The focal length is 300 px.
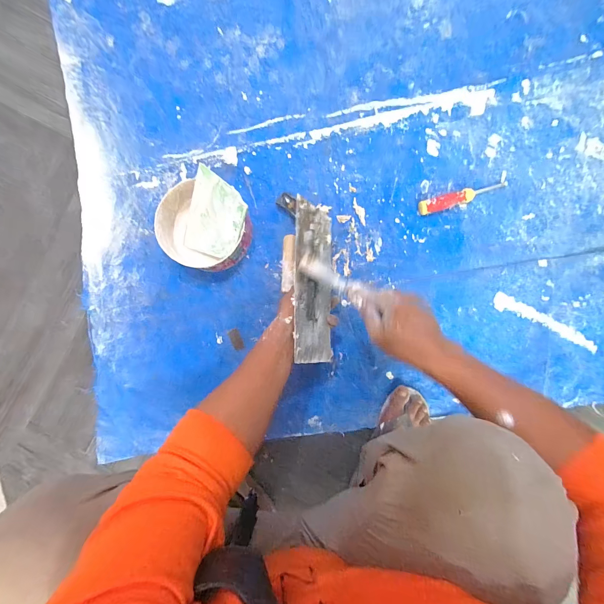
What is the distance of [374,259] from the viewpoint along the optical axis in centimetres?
61.6

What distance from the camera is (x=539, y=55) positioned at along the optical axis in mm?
591

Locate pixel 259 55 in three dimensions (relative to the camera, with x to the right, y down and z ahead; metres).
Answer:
(-0.092, -0.528, 0.638)

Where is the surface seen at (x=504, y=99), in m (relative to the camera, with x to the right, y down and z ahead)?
(0.407, -0.406, 0.599)

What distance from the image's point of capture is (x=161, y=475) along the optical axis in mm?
295

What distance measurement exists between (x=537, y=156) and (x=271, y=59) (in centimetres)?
58.3

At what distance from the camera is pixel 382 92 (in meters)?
0.617

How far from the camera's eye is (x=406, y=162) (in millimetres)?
610

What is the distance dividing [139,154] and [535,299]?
88.2 centimetres

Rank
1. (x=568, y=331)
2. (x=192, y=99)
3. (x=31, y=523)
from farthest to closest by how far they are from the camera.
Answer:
1. (x=192, y=99)
2. (x=568, y=331)
3. (x=31, y=523)

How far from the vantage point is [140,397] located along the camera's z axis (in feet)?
2.163

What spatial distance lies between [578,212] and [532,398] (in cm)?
48.5

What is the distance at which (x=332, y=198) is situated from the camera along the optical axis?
624mm

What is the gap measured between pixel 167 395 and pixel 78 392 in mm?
202

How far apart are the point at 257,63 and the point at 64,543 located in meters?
0.833

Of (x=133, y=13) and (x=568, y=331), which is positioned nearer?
(x=568, y=331)

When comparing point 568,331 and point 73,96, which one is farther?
point 73,96

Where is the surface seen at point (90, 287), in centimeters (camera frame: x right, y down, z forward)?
(-46.2, -3.1, 65.1)

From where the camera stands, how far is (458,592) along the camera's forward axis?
8.42 inches

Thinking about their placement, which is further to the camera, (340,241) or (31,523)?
(340,241)

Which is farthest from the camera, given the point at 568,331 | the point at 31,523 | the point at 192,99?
the point at 192,99

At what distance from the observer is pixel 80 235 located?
25.92 inches

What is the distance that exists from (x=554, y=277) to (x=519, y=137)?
288 millimetres
